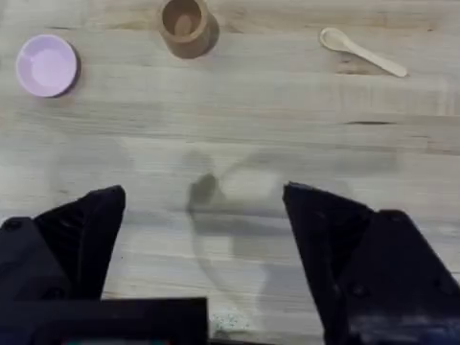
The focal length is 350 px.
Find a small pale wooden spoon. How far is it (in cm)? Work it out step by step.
Pixel: (361, 51)
Edge pixels: (320, 32), (405, 75)
Span in the image = sqrt((405 - 320)^2 + (75 - 32)^2) = 95 px
Actual span: about 11.3 cm
Distance = focal length * actual span / span in the image = 350 * 11.3 / 95 = 41.6 cm
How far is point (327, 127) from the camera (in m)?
0.426
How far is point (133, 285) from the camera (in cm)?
44.2
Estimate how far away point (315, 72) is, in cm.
42.7
